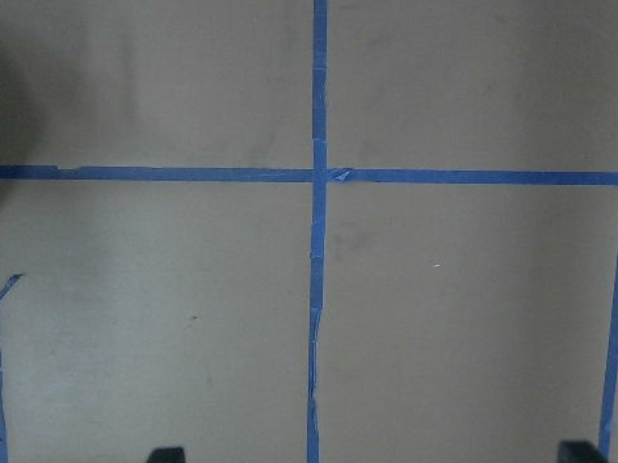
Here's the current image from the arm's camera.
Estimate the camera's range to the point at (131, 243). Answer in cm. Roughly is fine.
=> 46
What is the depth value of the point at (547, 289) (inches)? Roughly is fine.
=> 18
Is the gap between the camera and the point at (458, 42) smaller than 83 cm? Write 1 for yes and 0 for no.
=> 1
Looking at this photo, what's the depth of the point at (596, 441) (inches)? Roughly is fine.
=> 19
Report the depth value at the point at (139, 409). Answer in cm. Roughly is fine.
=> 48
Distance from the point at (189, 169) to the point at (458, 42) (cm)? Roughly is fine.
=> 22
